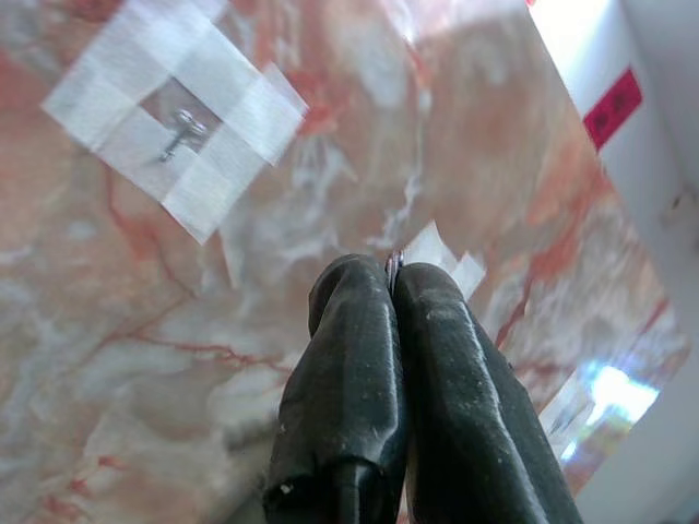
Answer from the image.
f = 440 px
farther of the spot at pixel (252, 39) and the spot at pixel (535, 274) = the spot at pixel (535, 274)
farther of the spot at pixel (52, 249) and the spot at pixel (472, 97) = the spot at pixel (472, 97)
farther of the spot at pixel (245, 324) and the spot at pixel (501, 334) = the spot at pixel (501, 334)
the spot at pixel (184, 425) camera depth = 312 mm
